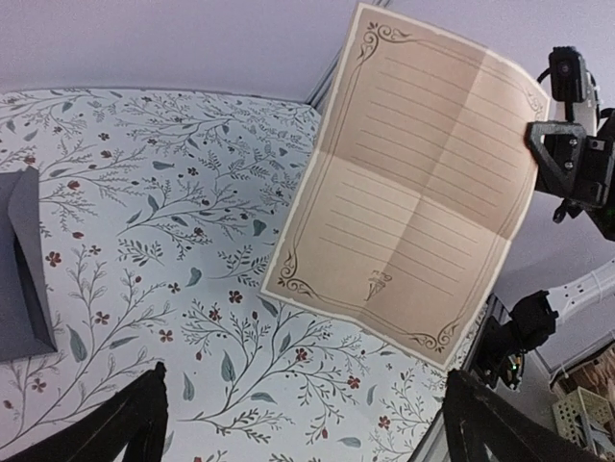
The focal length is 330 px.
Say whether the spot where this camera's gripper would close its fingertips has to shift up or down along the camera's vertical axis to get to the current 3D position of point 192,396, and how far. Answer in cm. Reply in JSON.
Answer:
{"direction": "down", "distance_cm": 9.7}

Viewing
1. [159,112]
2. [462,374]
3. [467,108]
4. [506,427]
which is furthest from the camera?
[159,112]

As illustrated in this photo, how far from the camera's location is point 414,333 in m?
0.25

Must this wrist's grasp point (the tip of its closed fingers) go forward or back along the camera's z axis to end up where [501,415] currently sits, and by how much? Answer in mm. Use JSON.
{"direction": "back", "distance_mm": 32}

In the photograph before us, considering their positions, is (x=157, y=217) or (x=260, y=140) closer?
(x=157, y=217)

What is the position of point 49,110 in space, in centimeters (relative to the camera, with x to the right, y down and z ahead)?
(-37.4, -17.0, 36.0)

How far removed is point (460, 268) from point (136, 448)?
241 mm

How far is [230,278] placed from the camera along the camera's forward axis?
1.183 ft

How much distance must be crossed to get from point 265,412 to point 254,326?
0.306 ft

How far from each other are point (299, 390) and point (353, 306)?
0.12m

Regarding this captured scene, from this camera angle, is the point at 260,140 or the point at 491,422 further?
the point at 260,140

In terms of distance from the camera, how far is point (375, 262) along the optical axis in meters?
0.25

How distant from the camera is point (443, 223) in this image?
0.24m

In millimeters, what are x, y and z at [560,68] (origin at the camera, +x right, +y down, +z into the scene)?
(240, -148, 218)

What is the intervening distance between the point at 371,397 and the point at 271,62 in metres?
0.71

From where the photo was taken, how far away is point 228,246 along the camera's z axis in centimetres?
39.1

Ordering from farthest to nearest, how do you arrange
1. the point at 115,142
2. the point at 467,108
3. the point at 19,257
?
the point at 115,142 > the point at 19,257 > the point at 467,108

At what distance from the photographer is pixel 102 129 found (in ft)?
1.30

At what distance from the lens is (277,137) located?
2.116 feet

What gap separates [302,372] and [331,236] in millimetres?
167

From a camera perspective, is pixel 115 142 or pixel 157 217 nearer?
pixel 157 217

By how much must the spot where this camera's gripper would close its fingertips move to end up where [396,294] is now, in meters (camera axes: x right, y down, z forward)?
(0.073, 0.002, 0.158)

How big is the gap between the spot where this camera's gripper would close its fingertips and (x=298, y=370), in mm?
253

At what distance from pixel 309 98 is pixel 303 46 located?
0.656 feet

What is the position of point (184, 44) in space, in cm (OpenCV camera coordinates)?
(-22.6, -34.3, 52.8)

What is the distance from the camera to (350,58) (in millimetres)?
215

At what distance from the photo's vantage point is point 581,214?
55.5cm
